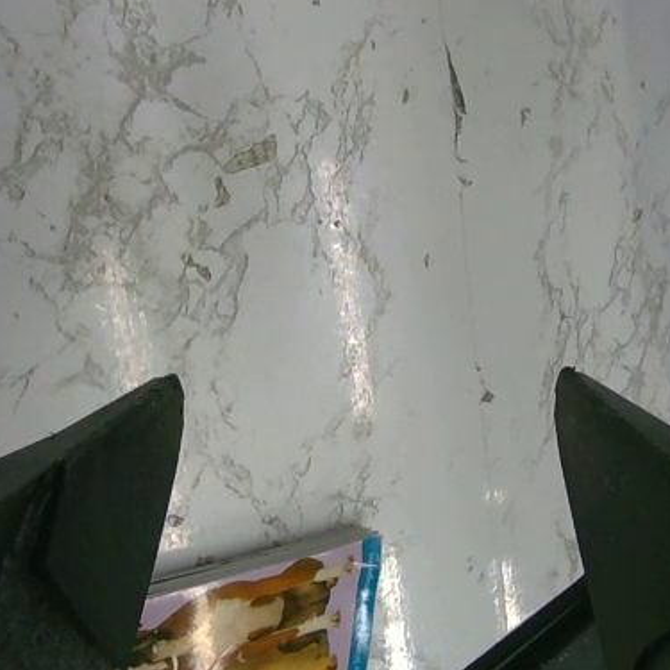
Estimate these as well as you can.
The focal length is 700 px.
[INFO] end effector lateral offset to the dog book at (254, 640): left 49 mm
